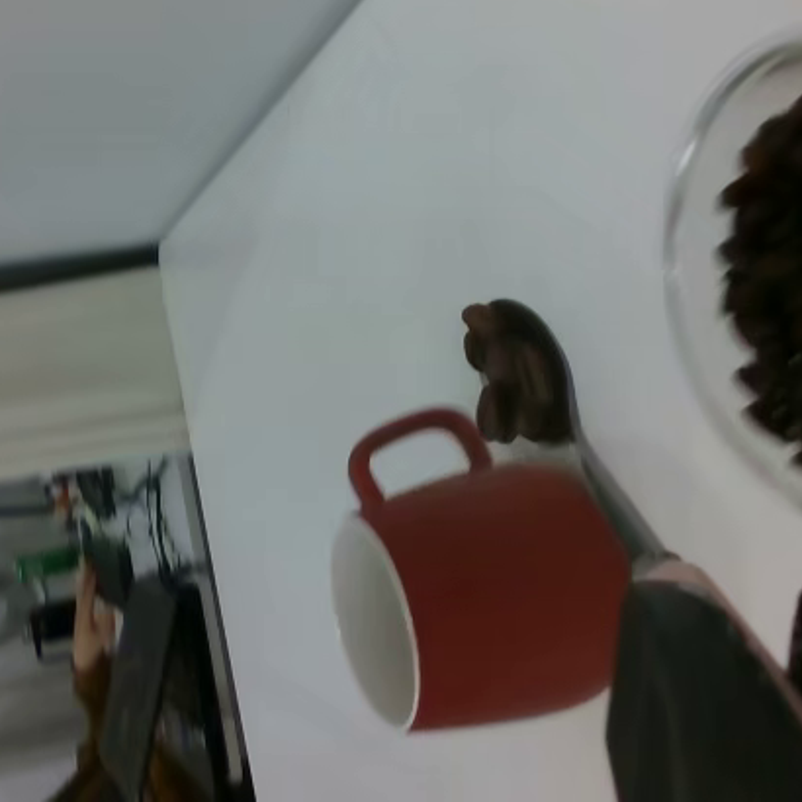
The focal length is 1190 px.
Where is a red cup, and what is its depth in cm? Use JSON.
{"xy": [480, 581], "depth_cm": 38.9}
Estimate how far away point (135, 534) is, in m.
1.923
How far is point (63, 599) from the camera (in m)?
2.828
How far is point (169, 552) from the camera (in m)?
1.667
